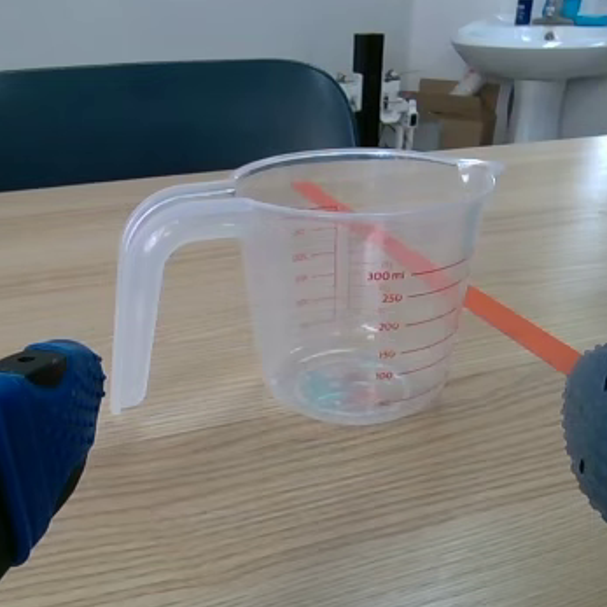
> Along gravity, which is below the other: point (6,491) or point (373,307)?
point (373,307)
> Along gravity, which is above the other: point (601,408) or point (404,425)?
point (601,408)
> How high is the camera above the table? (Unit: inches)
around 5.8 in
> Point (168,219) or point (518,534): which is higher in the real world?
point (168,219)
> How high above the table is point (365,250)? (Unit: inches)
around 2.9 in
